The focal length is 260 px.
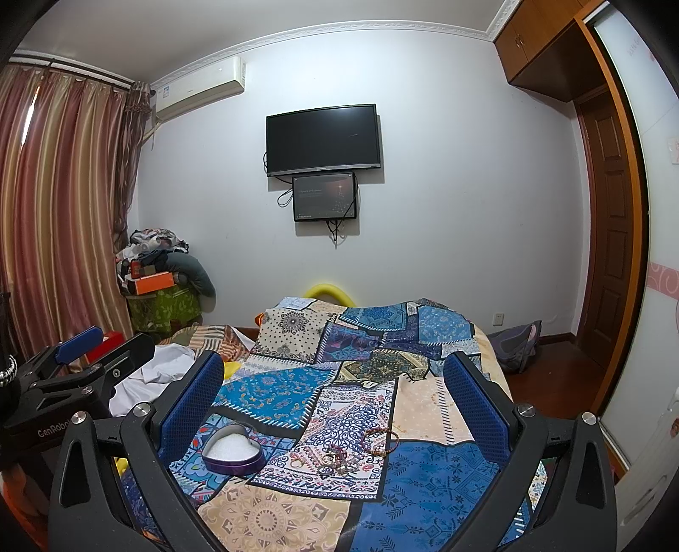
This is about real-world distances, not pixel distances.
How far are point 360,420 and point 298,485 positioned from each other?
0.530 ft

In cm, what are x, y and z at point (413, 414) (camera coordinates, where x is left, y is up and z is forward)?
(-15.2, -24.3, 41.8)

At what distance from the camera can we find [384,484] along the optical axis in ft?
0.81

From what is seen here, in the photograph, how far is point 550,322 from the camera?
1.54 metres

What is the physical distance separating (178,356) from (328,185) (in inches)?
49.53

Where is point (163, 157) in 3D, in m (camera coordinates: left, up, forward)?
(1.444, 1.063, 1.739)

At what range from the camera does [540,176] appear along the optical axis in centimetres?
132.3

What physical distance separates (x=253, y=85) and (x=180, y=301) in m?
1.69

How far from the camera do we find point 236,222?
1.75 meters

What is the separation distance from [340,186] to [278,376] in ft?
4.05

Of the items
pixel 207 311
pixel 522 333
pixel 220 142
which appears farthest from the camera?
pixel 207 311

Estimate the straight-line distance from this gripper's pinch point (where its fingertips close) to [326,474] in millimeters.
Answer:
273

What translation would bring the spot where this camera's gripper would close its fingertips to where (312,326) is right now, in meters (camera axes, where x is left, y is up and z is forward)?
(0.063, -0.118, 0.760)

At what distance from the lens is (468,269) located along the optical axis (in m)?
1.58

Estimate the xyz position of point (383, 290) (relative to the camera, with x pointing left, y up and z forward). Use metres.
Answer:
(-0.349, -0.060, 1.703)

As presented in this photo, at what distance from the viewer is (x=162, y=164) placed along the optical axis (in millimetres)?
1752

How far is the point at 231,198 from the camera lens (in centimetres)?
172.2

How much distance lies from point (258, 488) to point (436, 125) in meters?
1.89

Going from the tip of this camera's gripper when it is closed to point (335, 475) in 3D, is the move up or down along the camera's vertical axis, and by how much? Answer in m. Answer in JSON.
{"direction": "down", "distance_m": 0.224}

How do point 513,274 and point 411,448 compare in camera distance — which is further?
point 513,274

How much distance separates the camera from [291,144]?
150.9 cm

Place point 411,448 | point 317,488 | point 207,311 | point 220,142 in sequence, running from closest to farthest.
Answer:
point 317,488
point 411,448
point 220,142
point 207,311

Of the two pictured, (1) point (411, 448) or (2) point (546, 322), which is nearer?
(1) point (411, 448)

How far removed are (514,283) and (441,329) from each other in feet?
3.80

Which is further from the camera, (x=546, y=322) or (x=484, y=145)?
(x=546, y=322)

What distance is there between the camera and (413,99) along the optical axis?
4.514 feet

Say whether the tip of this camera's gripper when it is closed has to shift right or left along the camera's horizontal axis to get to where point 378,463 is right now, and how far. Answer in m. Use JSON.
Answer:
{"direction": "right", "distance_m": 0.067}
